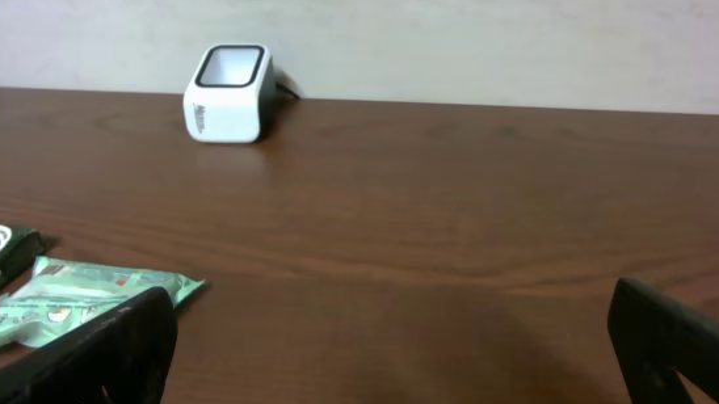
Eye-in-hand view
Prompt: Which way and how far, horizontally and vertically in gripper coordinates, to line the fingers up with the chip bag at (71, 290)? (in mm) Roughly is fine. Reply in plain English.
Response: To center the chip bag at (71, 290) on the tool axis, the gripper moves 204 mm to the left and 114 mm down.

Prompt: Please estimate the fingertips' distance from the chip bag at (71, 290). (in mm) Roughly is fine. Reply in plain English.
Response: The chip bag sits 274 mm from the gripper's fingertips.

